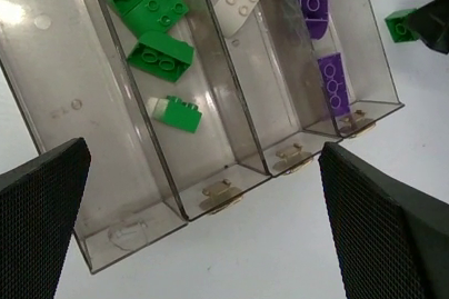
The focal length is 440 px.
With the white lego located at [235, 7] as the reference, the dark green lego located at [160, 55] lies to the left in the picture.
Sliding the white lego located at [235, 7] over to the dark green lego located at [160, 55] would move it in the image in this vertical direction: down.
